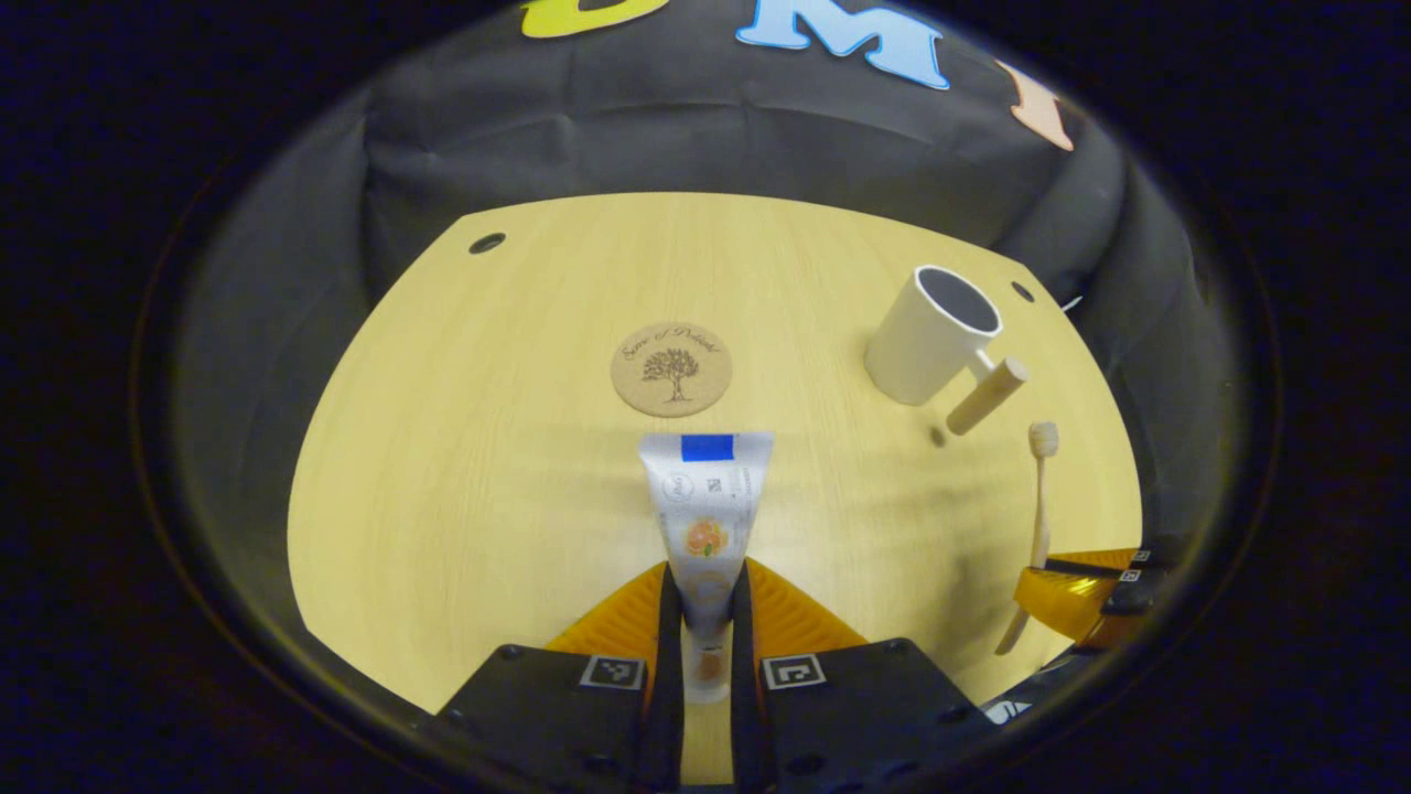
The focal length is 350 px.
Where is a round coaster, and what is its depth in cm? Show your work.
Location: (674, 356)
Opposite edges: (611, 369), (731, 369)
Size in the image = 731 - 611 = 120 px
True size ≈ 9.8 cm
Distance = focal length × true size / size in the image = 350 × 9.8 / 120 = 28.6 cm
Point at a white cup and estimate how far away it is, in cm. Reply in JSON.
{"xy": [943, 323], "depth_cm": 19.1}
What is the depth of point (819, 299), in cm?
33.9
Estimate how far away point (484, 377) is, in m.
0.279
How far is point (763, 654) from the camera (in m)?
0.073
